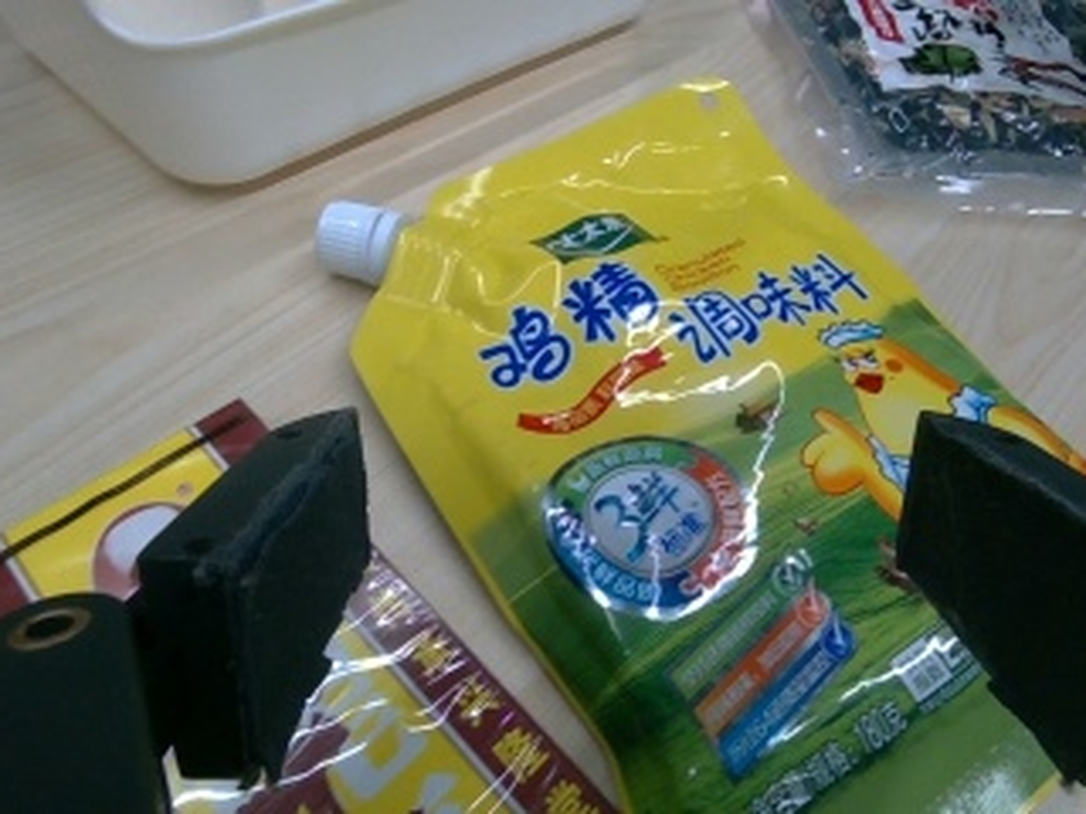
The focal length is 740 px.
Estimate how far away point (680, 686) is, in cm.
13.0
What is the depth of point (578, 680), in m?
0.136
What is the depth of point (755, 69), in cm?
30.4
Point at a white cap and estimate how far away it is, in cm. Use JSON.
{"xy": [358, 228], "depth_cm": 19.3}
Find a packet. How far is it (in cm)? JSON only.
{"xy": [656, 361], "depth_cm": 17.5}
